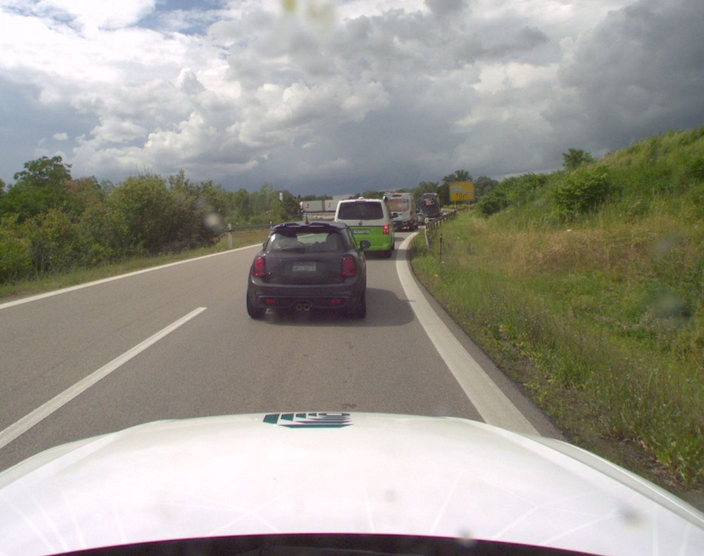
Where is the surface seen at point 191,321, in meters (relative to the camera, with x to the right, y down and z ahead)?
(-2.36, 0.59, 7.57)

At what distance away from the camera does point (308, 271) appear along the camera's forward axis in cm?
751

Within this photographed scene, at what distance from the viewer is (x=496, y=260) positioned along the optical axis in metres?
16.8

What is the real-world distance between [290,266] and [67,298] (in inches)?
199

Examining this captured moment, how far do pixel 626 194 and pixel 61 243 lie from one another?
24127 mm

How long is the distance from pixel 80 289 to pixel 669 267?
11181mm

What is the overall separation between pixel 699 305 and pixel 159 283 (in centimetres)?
992

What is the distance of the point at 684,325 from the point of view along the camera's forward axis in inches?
298

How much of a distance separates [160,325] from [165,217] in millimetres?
23135

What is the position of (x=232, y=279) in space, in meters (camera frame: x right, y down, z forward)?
(-2.88, 0.02, 12.28)

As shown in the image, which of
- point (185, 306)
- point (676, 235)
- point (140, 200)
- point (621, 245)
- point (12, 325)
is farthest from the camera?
point (140, 200)

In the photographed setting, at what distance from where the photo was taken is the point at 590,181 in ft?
78.5

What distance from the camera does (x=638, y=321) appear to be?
823 centimetres

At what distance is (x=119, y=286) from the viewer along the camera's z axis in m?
11.3

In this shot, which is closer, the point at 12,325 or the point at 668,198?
the point at 12,325

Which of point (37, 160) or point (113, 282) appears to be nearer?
point (113, 282)

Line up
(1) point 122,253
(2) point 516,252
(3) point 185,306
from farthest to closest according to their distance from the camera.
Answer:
(1) point 122,253 > (2) point 516,252 > (3) point 185,306

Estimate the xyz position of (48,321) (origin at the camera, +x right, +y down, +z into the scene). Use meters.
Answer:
(-4.54, 0.63, 7.59)

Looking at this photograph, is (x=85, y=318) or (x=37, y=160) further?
(x=37, y=160)

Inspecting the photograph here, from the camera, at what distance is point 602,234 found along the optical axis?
14095mm

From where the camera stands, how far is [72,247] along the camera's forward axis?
2076 cm

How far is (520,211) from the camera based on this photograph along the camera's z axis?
34948 mm

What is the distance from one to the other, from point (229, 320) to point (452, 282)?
5.28 meters
